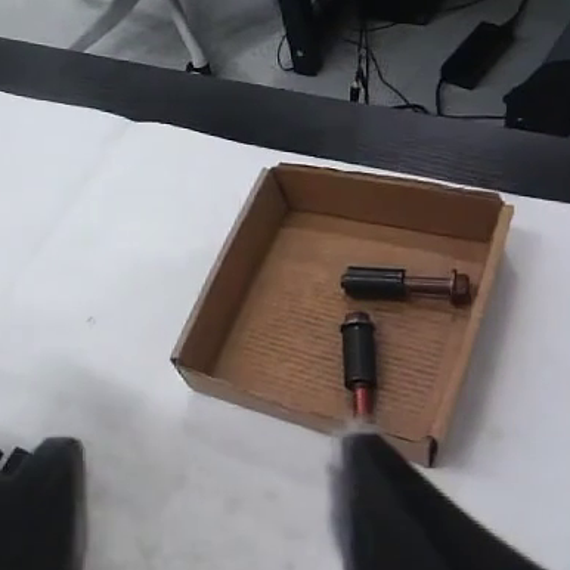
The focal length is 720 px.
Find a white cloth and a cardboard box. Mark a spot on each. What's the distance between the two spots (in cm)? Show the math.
White cloth: pixel (71, 223), depth ~ 55.5 cm
Cardboard box: pixel (259, 347), depth ~ 45.1 cm
Gap in the image plane ~ 16.2 cm
Depth gap = 55.5 - 45.1 = 10.4 cm
Total distance = sqrt(gap in the image plane**2 + depth gap**2) = sqrt(16.2**2 + 10.4**2) = 19.3 cm
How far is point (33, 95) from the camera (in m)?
0.664
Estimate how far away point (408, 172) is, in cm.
50.4
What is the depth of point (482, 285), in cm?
39.3
